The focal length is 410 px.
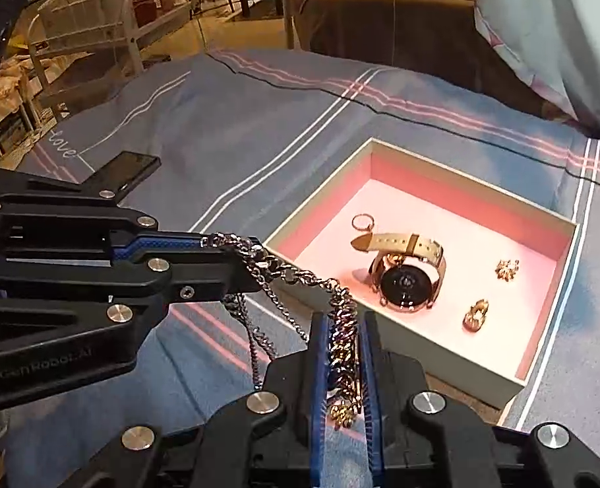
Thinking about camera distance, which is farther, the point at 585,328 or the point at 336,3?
the point at 336,3

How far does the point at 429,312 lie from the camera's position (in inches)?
11.59

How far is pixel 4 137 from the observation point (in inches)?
78.45

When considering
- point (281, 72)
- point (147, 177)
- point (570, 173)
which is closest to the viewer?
point (570, 173)

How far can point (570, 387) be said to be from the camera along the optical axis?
0.766 feet

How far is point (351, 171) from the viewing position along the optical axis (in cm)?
35.1

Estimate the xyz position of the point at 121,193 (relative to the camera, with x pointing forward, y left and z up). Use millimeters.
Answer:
(444, 212, 57)

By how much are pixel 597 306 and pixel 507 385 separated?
0.138m

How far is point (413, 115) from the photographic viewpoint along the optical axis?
45.8 centimetres

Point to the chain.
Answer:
(289,277)

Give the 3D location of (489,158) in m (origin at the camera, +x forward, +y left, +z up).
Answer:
(0.391, -0.201, 0.090)

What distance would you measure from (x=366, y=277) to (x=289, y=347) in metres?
0.084

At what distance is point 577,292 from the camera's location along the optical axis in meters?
0.282

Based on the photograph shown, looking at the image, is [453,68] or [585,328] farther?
[453,68]

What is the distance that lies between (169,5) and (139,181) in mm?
850

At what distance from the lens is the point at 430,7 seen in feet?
3.207

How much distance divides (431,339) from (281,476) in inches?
7.04

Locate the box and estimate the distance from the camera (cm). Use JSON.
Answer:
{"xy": [473, 195], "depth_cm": 32.0}

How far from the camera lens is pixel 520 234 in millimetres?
312
